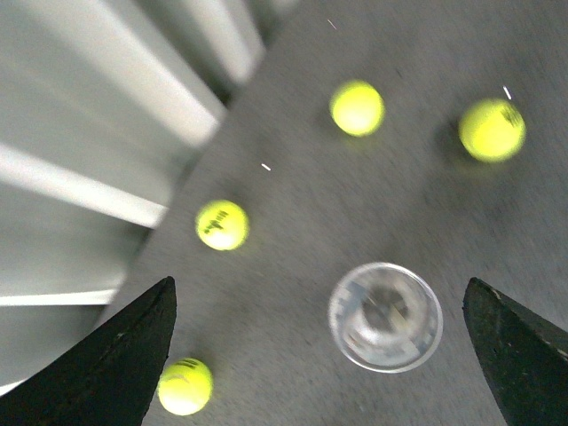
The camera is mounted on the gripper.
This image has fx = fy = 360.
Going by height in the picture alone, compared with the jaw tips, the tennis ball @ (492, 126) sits higher.
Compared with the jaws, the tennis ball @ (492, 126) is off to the right.
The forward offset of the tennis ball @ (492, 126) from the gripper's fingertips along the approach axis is 12.7 inches.
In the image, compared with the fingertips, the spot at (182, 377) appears lower.
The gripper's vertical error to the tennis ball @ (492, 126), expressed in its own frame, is 1.6 inches down.
